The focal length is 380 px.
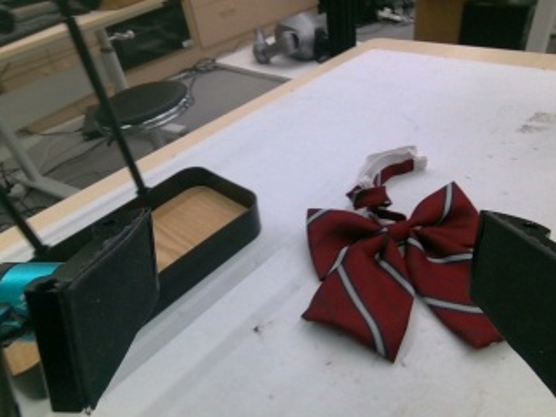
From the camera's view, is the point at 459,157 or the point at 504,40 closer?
the point at 459,157

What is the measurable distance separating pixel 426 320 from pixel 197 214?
19.6 centimetres

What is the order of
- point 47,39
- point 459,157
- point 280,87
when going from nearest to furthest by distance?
point 459,157, point 280,87, point 47,39

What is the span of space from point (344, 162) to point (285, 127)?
0.105m

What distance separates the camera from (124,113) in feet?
3.764

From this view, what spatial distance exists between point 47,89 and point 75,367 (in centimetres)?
185.6

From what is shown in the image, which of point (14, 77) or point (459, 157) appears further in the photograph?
point (14, 77)

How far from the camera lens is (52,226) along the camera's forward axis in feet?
1.202

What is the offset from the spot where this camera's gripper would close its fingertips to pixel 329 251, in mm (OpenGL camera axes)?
(27, -24, -157)

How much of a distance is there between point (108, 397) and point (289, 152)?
0.899 ft

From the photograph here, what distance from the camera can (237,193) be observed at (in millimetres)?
318

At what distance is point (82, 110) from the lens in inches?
89.73

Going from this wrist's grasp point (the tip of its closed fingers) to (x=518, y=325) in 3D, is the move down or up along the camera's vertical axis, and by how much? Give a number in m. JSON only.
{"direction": "down", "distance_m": 0.018}

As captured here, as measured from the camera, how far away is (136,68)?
2515 mm

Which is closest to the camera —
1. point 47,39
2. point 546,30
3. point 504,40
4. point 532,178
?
point 532,178

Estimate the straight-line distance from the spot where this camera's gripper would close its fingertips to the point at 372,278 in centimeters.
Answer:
14.5

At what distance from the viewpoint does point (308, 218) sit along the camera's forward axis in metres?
0.283

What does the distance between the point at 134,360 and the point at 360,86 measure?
0.430 meters

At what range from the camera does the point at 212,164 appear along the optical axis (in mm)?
403

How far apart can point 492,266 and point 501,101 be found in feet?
1.358

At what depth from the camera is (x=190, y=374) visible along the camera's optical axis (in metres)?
0.220

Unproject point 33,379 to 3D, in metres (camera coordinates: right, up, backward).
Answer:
(-0.138, -0.097, -0.209)

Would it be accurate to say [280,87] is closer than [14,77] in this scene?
Yes

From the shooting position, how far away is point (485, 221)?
0.297 ft

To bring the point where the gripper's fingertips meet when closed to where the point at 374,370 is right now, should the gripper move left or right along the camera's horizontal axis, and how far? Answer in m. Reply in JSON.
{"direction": "right", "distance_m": 0.044}

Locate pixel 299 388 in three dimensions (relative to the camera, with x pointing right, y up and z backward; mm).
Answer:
(12, -98, -205)

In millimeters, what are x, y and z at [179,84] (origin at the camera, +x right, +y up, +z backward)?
(-334, 422, -1268)
